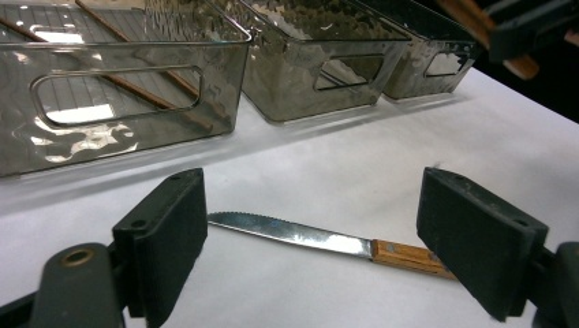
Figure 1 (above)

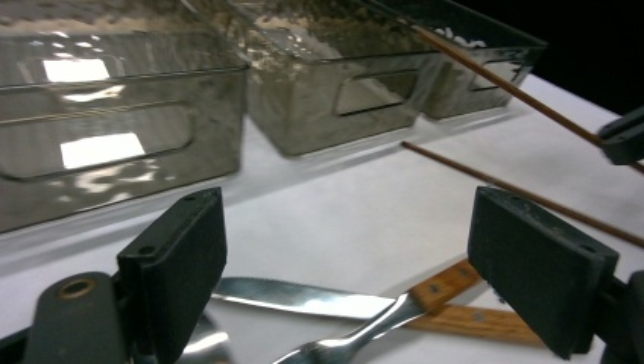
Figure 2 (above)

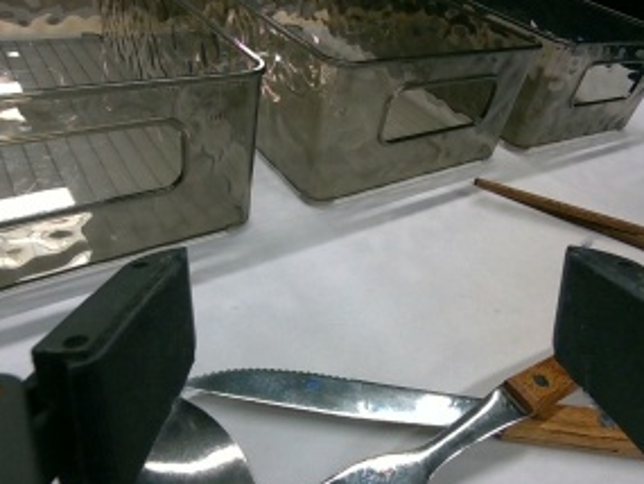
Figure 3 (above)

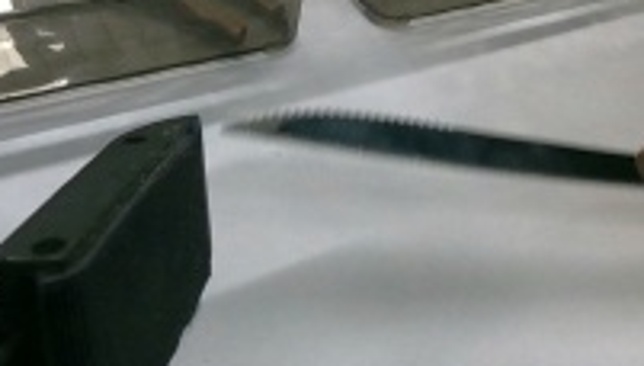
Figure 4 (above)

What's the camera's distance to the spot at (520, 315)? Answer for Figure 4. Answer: 183mm
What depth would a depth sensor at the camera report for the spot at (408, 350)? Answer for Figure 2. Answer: 157mm
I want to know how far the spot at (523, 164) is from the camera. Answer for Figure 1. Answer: 324mm
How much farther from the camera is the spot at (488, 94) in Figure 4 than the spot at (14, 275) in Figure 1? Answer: 113mm
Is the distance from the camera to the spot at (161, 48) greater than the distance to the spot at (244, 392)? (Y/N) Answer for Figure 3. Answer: Y
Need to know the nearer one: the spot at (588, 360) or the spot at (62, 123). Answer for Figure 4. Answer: The spot at (588, 360)
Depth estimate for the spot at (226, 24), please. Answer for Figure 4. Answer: 220mm
